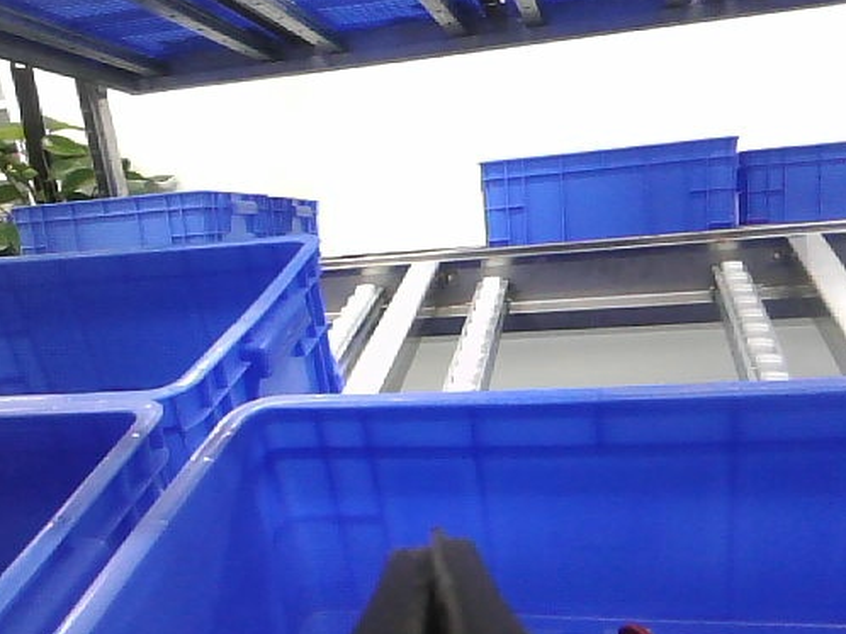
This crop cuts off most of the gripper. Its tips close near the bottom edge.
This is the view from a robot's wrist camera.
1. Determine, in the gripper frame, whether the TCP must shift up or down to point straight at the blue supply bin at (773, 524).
down
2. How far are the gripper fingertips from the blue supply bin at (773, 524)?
41 centimetres
